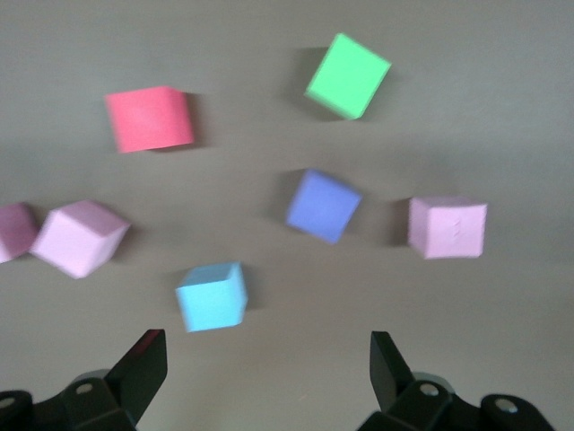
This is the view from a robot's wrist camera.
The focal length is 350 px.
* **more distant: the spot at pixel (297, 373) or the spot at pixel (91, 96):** The spot at pixel (297, 373).
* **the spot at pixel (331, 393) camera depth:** 20 inches.
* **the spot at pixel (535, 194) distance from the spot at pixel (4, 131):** 26 inches.
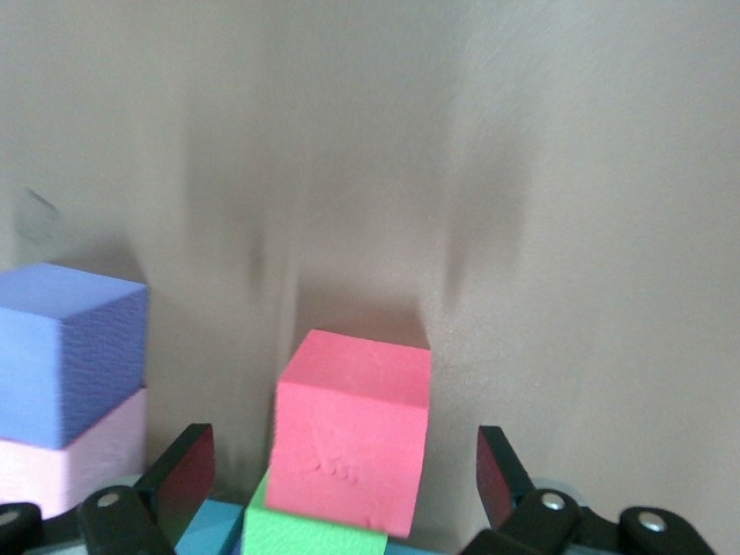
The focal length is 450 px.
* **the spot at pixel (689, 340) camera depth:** 8 inches.
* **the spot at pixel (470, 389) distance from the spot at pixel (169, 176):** 7 inches.
